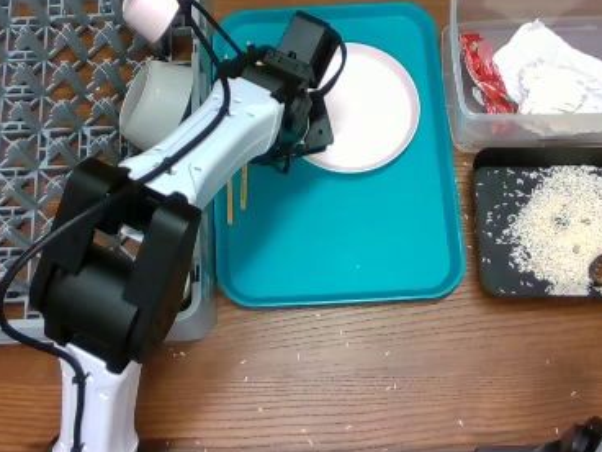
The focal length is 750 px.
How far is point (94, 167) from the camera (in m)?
0.513
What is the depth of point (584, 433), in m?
0.704
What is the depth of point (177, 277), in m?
0.514
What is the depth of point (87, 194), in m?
0.502
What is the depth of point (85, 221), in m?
0.505
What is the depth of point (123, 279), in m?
0.521
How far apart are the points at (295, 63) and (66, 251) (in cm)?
31.4
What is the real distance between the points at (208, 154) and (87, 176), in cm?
9.6
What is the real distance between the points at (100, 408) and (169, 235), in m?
0.185
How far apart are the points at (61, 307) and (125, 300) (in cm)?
5.0
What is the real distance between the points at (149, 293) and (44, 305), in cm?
8.2
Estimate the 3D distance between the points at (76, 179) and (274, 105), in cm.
19.5
